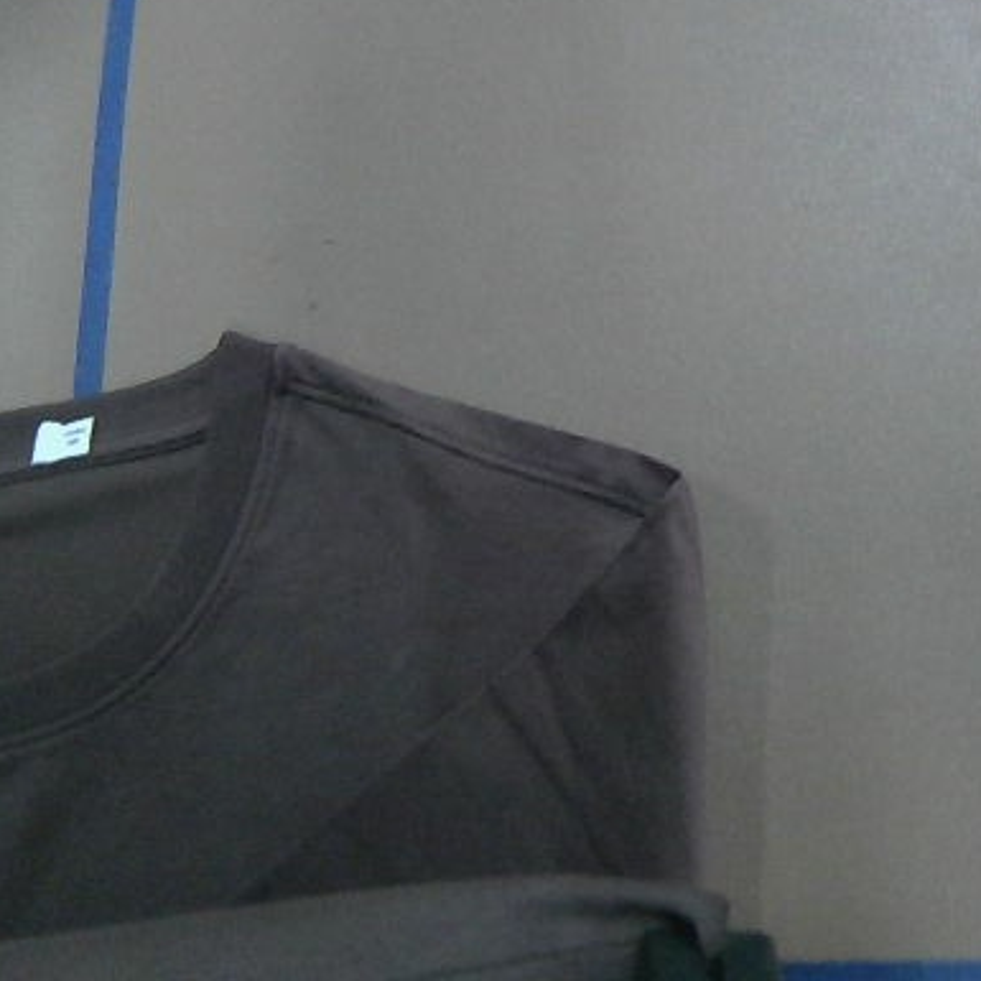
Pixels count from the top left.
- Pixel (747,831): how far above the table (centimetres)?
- It's 0.0 centimeters up.
